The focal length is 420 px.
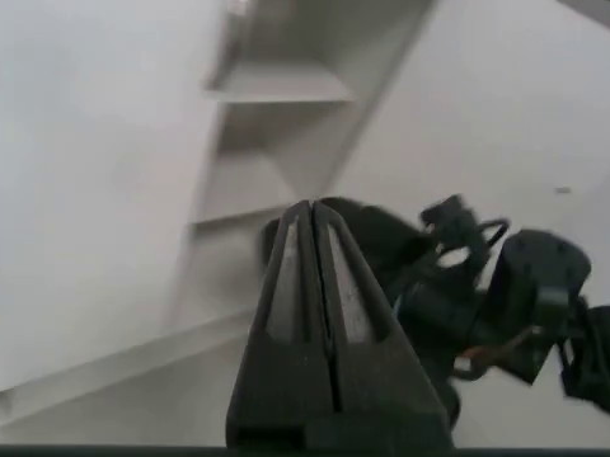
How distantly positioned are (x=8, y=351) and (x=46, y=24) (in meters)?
0.349

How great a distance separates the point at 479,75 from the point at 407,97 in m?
0.084

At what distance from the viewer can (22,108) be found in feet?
0.947

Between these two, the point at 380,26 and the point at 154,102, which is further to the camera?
the point at 380,26

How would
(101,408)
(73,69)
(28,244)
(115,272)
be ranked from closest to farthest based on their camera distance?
(73,69)
(28,244)
(115,272)
(101,408)

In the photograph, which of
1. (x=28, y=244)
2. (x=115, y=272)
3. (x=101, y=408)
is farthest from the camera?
(x=101, y=408)

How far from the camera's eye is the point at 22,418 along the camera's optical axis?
513 millimetres

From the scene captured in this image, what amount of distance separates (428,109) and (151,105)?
33.8 cm

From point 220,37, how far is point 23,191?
0.212 m

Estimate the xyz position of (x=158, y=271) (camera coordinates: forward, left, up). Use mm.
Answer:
(500, 182, -53)

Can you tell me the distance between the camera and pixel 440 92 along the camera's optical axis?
1.682 feet

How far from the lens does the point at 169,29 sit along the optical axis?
1.065ft

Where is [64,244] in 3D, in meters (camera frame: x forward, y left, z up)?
(0.386, 0.235, -0.015)

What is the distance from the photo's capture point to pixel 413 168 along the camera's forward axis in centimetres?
58.2

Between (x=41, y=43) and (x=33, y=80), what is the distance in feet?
0.088

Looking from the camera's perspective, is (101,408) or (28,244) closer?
(28,244)

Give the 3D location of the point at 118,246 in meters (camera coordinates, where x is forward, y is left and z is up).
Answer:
(0.434, 0.202, -0.020)

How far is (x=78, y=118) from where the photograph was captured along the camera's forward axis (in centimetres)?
32.0

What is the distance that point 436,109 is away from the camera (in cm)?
52.5

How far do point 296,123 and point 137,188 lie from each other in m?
0.324

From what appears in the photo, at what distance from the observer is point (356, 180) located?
62.7 cm

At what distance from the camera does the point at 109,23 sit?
0.961 feet
